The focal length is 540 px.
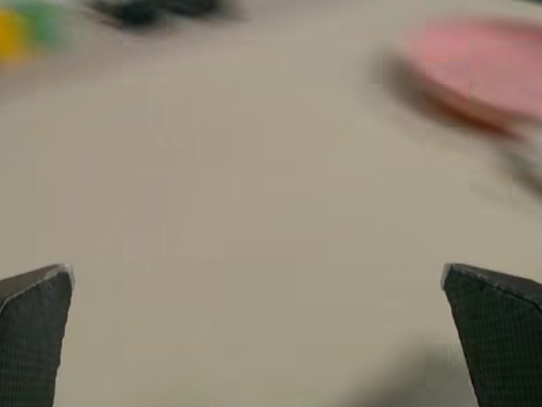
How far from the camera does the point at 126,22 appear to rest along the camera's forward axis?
0.578 metres

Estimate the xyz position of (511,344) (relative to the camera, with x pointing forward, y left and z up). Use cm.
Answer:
(8.3, -3.6, -2.1)

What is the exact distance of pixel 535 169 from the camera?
1.229 ft

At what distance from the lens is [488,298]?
0.091 m

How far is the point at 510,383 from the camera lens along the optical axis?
0.272 ft

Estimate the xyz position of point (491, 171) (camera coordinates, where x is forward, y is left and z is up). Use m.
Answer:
(0.379, -0.147, 0.021)

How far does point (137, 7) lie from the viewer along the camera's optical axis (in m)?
0.588

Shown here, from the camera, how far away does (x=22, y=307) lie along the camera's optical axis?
0.243 ft

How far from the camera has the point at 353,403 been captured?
0.685 ft

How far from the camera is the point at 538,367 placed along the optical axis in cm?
7.6

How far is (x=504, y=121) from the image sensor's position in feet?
1.304
